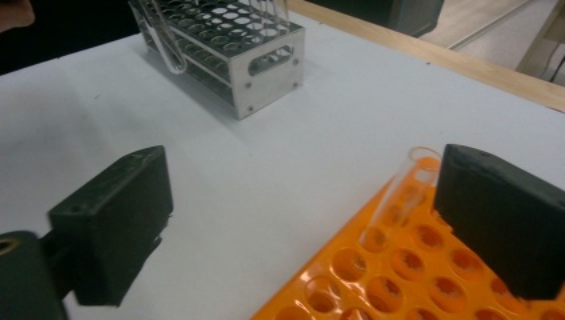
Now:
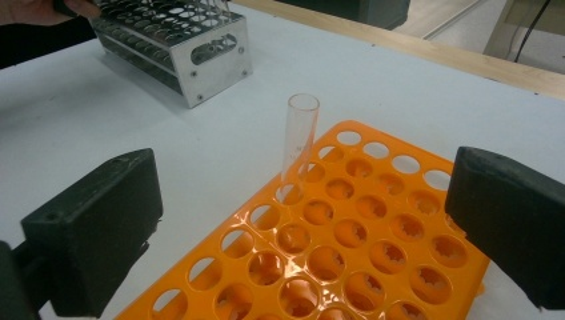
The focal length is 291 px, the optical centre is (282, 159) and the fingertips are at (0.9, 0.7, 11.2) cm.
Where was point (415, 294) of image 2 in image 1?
out of view
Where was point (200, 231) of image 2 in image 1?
[260, 261]
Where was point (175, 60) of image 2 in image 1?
[232, 71]
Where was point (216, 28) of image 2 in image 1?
[275, 40]
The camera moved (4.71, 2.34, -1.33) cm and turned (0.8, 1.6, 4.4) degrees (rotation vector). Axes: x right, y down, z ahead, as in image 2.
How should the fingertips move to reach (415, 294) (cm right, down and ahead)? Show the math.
Match in image 1: out of view, so can't triangulate
Estimated depth: about 13.8 cm
Right of the camera = (x - centre x) * depth / focal length = (415 - 282) * 13.8 / 291 = 6.3 cm
Down from the camera = (y - centre y) * depth / focal length = (294 - 159) * 13.8 / 291 = 6.4 cm
From the fingertips = (right, down, depth) - fingertips = (6.3, 6.4, 13.8) - (0.9, 0.7, 11.2) = (5.4, 5.7, 2.6) cm
Is that point where the fingertips would close? no
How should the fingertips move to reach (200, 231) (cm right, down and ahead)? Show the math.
Match in image 1: (260, 261)
Lens distortion: small
Corrected for the turn = (260, 261) rotated by (-0.8, -1.6, -4.4) degrees = (260, 268)
Disparity in x = 260 - 200 = 60 px
Pixels from centre = 260 - 282 = -22 px
Depth = (focal length * move right - pixels from centre * move ahead) / disparity = (291 * 4.71 - (-22) * (-1.33)) / 60 = (1370.61 - 29.26) / 60 = 1341.35 / 60 = 22.4 cm
Right of the camera = (x - centre x) * depth / focal length = (200 - 282) * 22.4 / 291 = -6.3 cm
Down from the camera = (y - centre y) * depth / focal length = (231 - 159) * 22.4 / 291 = 5.5 cm
From the fingertips = (right, down, depth) - fingertips = (-6.3, 5.5, 22.4) - (0.9, 0.7, 11.2) = (-7.2, 4.8, 11.2) cm
Is that point where the fingertips would close? no
